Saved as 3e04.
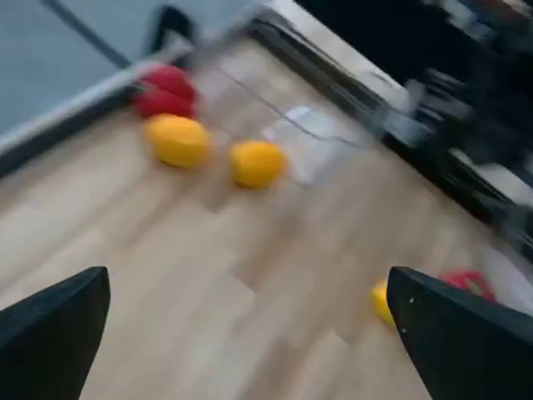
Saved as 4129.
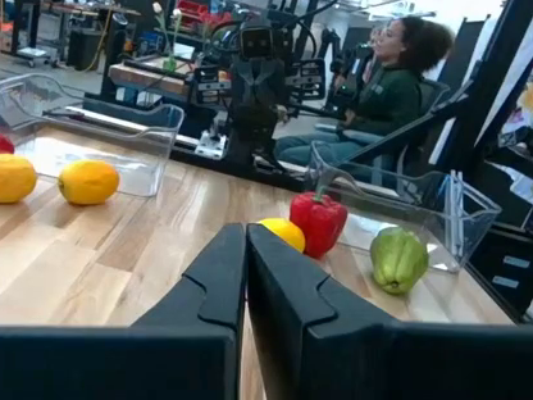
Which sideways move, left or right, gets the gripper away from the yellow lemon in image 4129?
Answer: right
